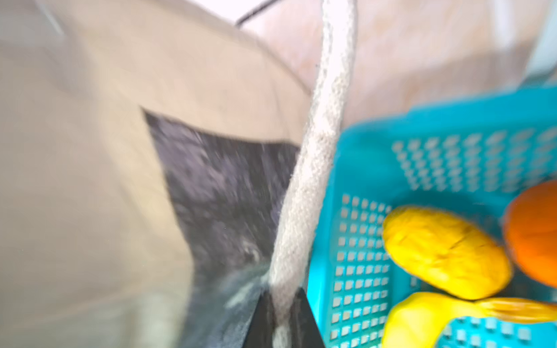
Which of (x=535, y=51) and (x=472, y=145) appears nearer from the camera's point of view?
(x=535, y=51)

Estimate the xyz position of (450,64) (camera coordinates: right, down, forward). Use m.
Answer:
(0.179, -0.107, 0.232)

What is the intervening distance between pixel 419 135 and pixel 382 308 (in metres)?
0.155

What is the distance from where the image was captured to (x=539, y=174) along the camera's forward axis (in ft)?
0.479

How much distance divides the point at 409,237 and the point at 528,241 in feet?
0.216

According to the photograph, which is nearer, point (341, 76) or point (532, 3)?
point (341, 76)

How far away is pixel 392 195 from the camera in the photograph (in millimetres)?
219

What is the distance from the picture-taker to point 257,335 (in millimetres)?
69

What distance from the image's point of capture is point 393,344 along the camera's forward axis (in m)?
0.166

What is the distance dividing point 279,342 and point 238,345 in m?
0.094

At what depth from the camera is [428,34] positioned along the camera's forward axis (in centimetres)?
25.2

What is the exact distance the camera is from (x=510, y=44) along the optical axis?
203 mm

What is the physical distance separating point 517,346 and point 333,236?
5.99 inches

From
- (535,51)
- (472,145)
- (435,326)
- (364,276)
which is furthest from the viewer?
(364,276)

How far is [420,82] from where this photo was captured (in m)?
0.248

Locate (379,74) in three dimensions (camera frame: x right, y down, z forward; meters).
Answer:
(0.127, -0.118, 0.281)

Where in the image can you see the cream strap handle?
(317, 156)

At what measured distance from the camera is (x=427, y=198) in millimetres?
211
